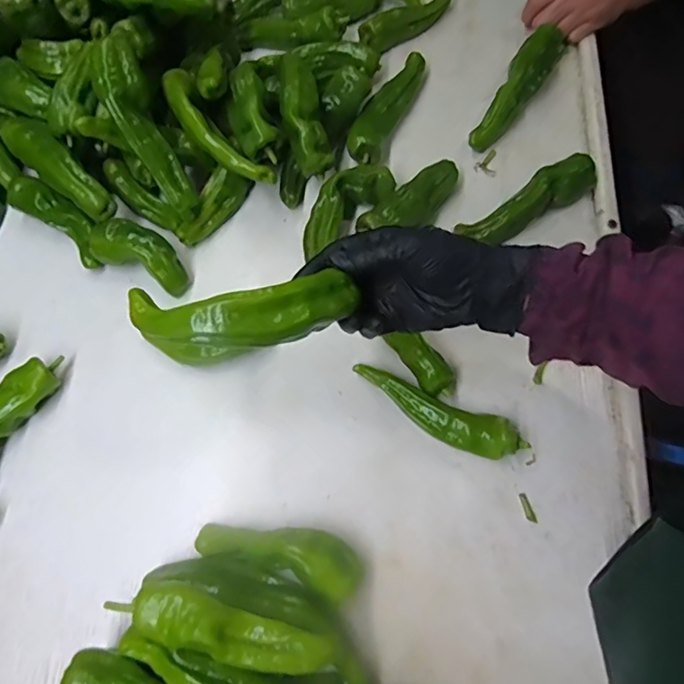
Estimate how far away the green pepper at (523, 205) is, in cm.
52.5
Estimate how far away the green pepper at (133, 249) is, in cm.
51.8
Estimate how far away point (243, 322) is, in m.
0.315
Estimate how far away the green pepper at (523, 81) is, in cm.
58.1
